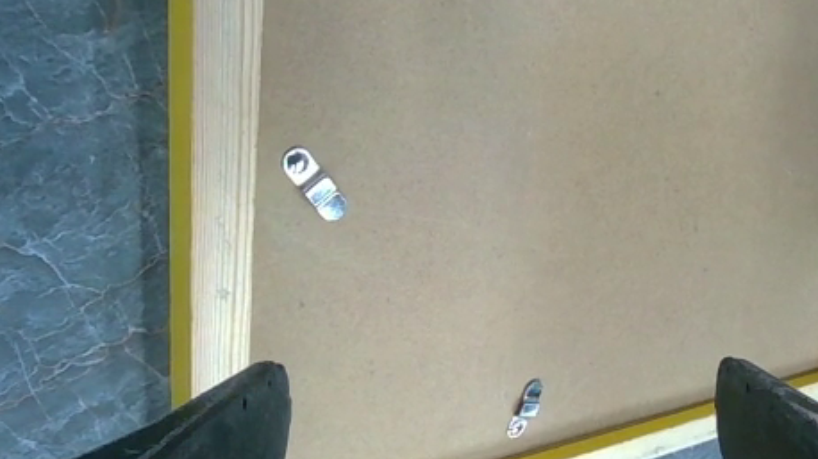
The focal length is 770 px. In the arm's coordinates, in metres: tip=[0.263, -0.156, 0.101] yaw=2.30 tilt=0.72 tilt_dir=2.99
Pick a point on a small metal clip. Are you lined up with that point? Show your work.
Small metal clip: pixel (304, 172)
Where the gripper would land, going straight down: (325, 233)
Error right in the image ~ -0.004 m
Error up in the image ~ 0.018 m
Image right, in the arm's axes = (cos(yaw), sin(yaw)) = (cos(2.30), sin(2.30)) = (-0.666, 0.746)
Image up, in the arm's axes = (-sin(yaw), cos(yaw)) = (-0.746, -0.666)
Move = error right * image right + error up * image up = -0.004 * (-0.666, 0.746) + 0.018 * (-0.746, -0.666) = (-0.011, -0.015) m
Target = tip + move = (0.263, -0.156) + (-0.011, -0.015) = (0.252, -0.171) m
Length of the move = sqrt((-0.011)**2 + (-0.015)**2) = 0.019 m
Lined up (within 0.02 m)? 0.019 < 0.02, so yes
